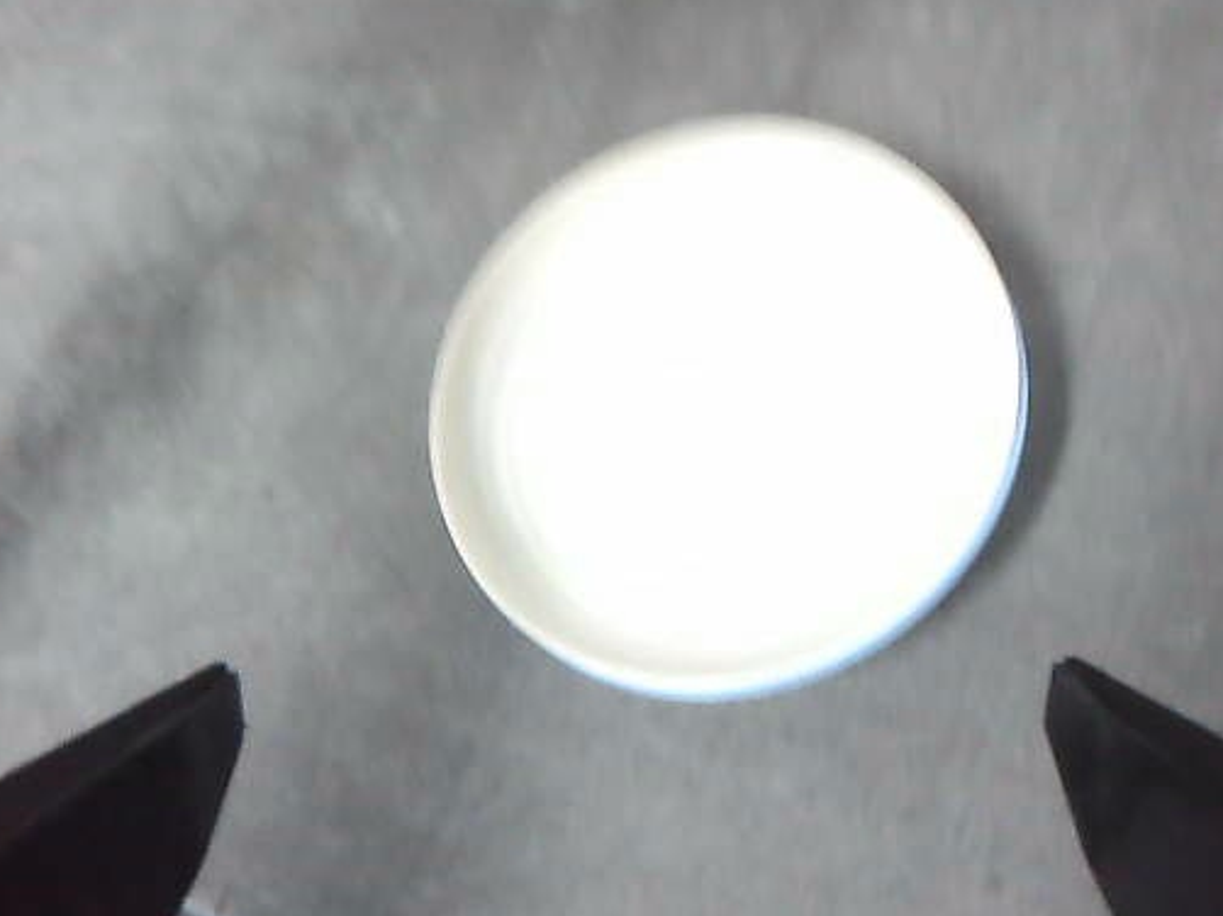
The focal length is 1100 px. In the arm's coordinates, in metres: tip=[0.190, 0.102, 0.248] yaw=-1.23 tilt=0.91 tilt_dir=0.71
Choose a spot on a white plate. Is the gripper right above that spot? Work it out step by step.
White plate: at (729, 400)
Going straight down, the gripper lands at: (984, 870)
Error right in the image ≈ -0.065 m
Error up in the image ≈ 0.157 m
Image right, in the arm's axes = (cos(yaw), sin(yaw)) = (cos(-1.23), sin(-1.23)) = (0.334, -0.942)
Image up, in the arm's axes = (-sin(yaw), cos(yaw)) = (0.942, 0.334)
Move = error right · image right + error up · image up = -0.065 · (0.334, -0.942) + 0.157 · (0.942, 0.334) = (0.126, 0.114) m
New position = tip + move = (0.190, 0.102) + (0.126, 0.114) = (0.316, 0.216) m
Distance to move = √(0.126² + 0.114²) = 0.170 m
Lined up (within 0.02 m)? 0.170 ≥ 0.02, so no
